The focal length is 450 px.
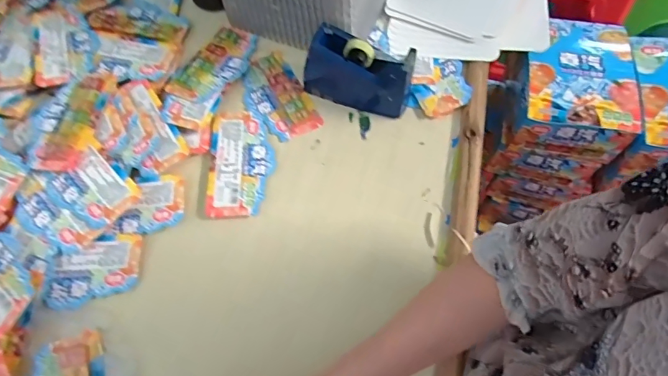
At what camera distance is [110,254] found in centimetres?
50.0

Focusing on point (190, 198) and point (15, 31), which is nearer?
point (190, 198)

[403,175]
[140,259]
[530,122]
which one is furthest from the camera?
[530,122]

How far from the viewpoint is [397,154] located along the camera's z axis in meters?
0.566

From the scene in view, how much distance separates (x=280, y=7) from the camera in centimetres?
57.8

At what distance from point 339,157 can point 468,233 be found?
0.180m

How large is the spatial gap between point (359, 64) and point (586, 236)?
0.330 m

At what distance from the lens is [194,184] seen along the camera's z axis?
0.535 metres

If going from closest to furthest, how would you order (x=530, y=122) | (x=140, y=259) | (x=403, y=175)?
(x=140, y=259)
(x=403, y=175)
(x=530, y=122)

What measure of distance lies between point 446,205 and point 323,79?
0.733 ft

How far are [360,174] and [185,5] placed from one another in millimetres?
370

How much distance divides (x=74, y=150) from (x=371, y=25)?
427mm

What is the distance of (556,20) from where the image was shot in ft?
2.240

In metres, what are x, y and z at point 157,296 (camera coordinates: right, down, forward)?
(-0.195, 0.119, 0.492)

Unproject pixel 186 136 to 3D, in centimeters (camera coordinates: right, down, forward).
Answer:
(-18.7, -6.6, 56.4)

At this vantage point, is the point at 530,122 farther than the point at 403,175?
Yes

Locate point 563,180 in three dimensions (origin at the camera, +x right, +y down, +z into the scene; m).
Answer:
(0.377, -0.013, 0.735)

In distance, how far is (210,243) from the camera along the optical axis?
20.33 inches

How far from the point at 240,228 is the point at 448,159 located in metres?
0.267

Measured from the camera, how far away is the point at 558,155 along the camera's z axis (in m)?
0.682

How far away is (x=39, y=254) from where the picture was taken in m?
0.487

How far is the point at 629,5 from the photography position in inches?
40.97

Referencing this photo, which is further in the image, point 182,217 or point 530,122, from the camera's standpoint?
point 530,122
